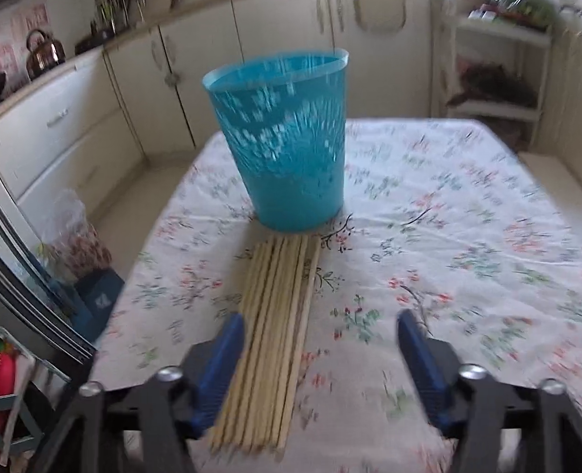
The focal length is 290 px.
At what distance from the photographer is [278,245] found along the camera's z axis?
288 mm

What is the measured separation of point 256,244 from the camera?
11.63 inches

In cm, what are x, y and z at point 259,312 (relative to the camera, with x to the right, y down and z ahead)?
(-2.7, 6.3, 23.5)

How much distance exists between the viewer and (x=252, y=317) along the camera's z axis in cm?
23.1

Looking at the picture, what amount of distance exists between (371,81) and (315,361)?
107.7cm

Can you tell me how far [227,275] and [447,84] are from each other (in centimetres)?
100.6

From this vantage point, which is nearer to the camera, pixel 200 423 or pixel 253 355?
pixel 200 423

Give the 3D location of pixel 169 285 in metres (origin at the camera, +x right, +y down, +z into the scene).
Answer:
(-0.124, 0.048, 0.274)

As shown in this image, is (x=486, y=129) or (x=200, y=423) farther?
(x=486, y=129)

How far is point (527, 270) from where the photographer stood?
0.200 metres

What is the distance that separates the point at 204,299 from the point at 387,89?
105.5cm

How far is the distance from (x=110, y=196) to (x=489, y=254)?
5.075 feet

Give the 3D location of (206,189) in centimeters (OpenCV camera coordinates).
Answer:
(-11.7, -6.4, 38.6)

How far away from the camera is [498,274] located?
0.208m

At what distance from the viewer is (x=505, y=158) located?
0.328m

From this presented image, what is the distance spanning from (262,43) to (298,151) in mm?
1006

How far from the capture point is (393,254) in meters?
0.254

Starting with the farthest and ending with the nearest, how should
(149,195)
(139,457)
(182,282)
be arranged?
(149,195) → (182,282) → (139,457)

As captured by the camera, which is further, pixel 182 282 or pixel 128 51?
pixel 128 51

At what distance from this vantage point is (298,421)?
16.3 centimetres

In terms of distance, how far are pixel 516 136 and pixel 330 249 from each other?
0.991m

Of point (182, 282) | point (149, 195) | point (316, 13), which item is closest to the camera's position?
point (182, 282)

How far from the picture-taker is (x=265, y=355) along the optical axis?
204 mm
